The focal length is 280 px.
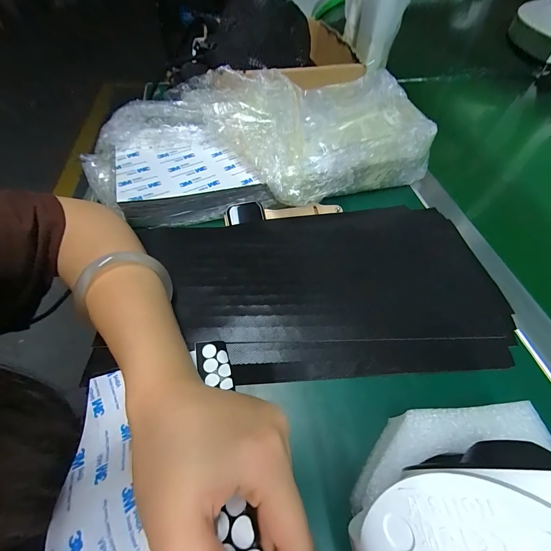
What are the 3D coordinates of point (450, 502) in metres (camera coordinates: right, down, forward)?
(0.053, 0.069, 0.085)

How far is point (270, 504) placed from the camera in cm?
10.6

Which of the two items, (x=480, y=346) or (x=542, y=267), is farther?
(x=542, y=267)

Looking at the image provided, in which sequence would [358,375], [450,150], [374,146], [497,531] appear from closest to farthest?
[497,531] → [358,375] → [374,146] → [450,150]

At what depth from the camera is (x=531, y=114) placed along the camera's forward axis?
0.64 m

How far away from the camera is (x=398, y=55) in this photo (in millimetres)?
1284

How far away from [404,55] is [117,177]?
153.7 centimetres

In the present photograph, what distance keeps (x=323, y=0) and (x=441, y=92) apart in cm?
50.1

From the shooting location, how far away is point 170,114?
1.060 ft

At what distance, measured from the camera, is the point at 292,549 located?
0.11 m

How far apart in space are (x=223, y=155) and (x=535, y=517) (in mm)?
336

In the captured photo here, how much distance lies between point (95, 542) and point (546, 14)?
57.74 inches

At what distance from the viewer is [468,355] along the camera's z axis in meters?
0.23

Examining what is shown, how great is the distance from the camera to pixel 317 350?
222 mm

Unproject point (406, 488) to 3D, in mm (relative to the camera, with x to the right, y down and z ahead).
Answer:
(44, 71, 94)

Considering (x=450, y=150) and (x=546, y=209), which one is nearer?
(x=450, y=150)

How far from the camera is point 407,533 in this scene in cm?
9.2

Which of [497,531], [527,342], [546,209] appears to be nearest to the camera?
[497,531]

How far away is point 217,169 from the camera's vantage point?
0.30 meters

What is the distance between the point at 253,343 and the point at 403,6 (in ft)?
1.65

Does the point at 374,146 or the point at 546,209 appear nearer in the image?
the point at 374,146

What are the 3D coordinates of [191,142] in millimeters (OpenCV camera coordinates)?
(-96, -150, 322)

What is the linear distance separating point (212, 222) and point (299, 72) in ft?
0.70
